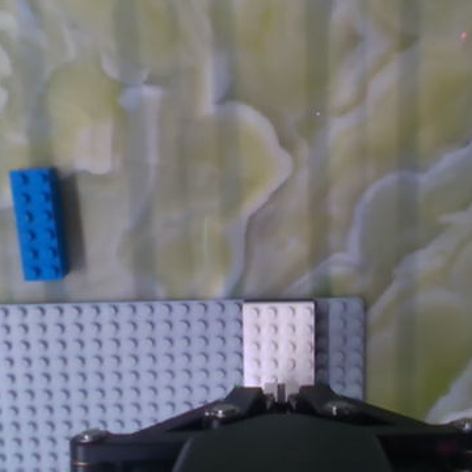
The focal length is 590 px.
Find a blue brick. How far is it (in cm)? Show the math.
Position in the image: (36, 196)
Edge pixels: (32, 169), (48, 279)
Apparent size = sqrt((48 - 32)^2 + (279 - 169)^2) = 111 px
True size ≈ 4.7 cm
Distance = focal length * true size / apparent size = 590 * 4.7 / 111 = 25.0 cm
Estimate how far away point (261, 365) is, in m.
0.270
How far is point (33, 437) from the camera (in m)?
0.276
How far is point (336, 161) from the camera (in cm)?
26.1
